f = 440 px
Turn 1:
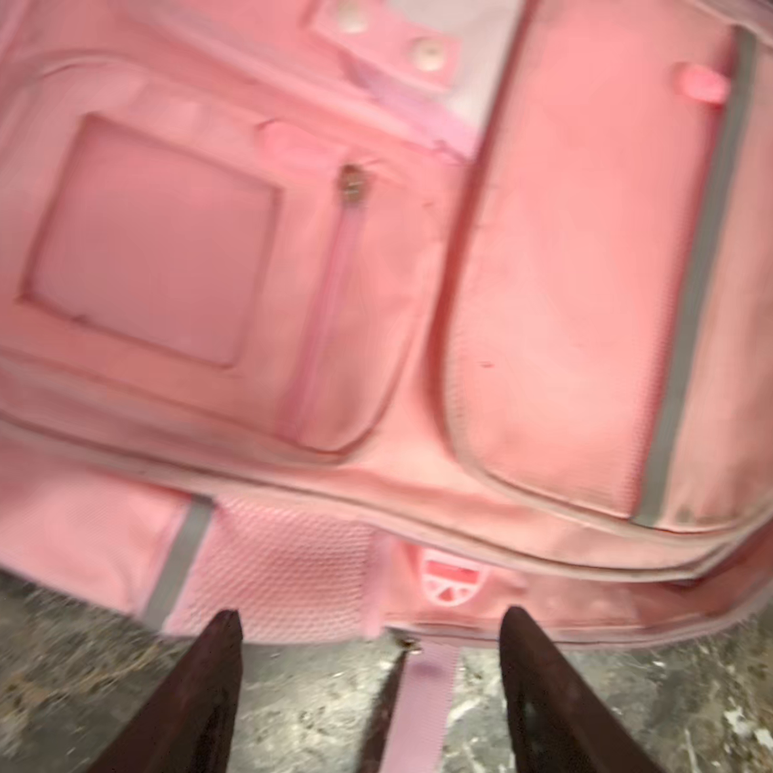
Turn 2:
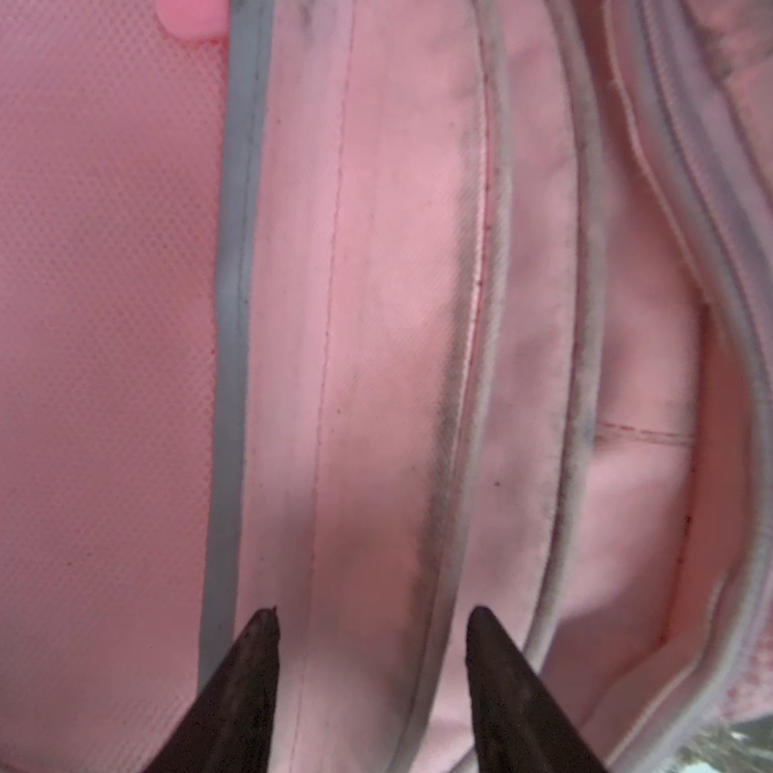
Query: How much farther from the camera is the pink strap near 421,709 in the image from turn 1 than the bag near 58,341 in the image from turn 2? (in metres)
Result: 0.107 m
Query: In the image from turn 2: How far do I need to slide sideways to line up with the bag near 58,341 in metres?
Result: left by 0.076 m
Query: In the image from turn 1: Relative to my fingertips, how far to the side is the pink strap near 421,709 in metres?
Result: right by 0.028 m
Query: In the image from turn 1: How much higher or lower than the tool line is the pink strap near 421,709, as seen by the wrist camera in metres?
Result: down by 0.146 m
